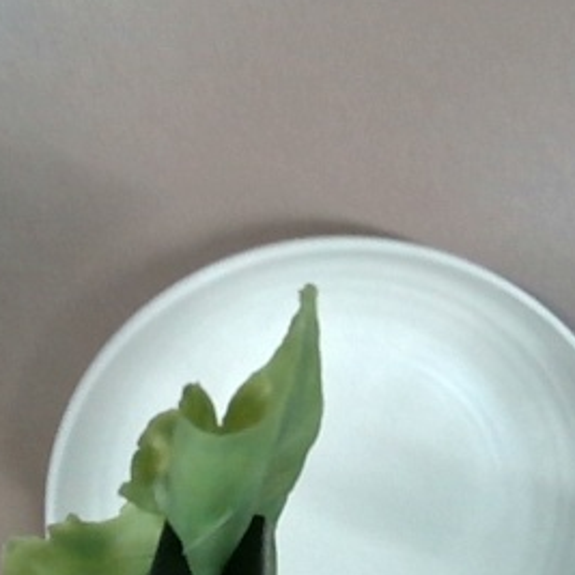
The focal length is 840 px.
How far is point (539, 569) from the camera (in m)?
0.287
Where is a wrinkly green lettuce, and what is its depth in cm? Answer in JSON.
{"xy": [205, 470], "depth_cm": 14.5}
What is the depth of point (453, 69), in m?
0.276
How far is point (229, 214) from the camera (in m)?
0.286
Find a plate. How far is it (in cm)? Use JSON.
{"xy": [464, 507], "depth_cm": 28.7}
